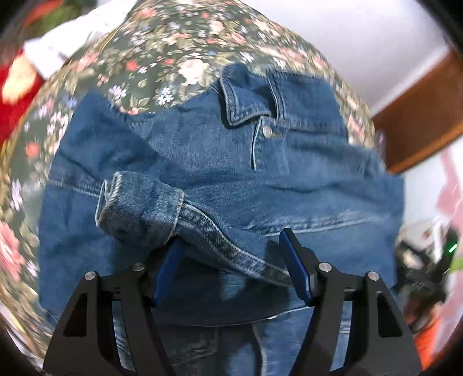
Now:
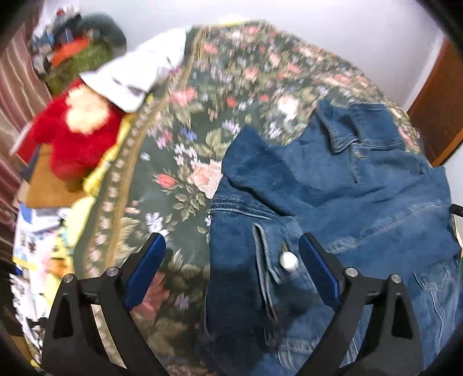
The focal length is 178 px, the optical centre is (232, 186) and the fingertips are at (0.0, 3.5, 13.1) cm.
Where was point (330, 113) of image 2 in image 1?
[245, 80]
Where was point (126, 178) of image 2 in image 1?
[11, 147]
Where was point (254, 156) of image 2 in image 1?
[90, 124]
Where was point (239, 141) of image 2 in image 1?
[79, 107]
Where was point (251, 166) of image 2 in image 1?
[87, 136]
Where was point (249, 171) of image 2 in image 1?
[83, 142]
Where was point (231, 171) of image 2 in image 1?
[65, 141]
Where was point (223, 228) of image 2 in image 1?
[48, 202]
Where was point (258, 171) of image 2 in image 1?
[94, 142]
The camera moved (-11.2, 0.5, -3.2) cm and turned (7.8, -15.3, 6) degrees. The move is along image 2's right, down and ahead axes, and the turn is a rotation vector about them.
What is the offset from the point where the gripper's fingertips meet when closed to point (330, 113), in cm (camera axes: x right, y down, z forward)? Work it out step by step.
Match in image 1: (245, 80)
Lens distortion: too large to triangulate
Depth ≈ 24.8 cm
Right of the camera ≈ 16.4 cm
Down from the camera ≈ -12.2 cm
Offset = (right, down, depth) - fingertips = (16.4, -12.2, 24.8) - (0.0, 3.5, 13.1) = (16.4, -15.7, 11.7) cm
Between the fingers? no
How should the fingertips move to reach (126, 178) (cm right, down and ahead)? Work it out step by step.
Match in image 1: (11, 147)
Lens distortion: too large to triangulate
Depth ≈ 17.0 cm
Right of the camera ≈ -11.6 cm
Down from the camera ≈ -0.9 cm
Offset = (right, down, depth) - fingertips = (-11.6, -0.9, 17.0) - (0.0, 3.5, 13.1) = (-11.6, -4.4, 3.9) cm
Between the fingers? no
